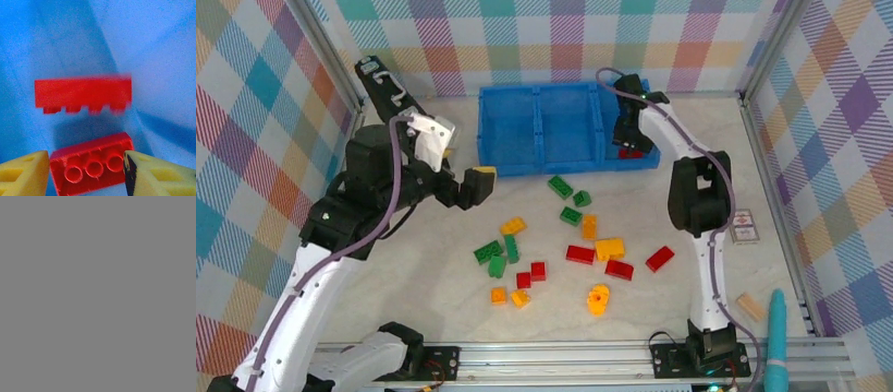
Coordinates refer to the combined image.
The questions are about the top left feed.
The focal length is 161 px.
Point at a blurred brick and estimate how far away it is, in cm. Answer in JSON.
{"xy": [83, 96], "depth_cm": 10.4}
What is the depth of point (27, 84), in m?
0.137
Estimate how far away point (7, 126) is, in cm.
14.0
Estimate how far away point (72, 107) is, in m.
0.107
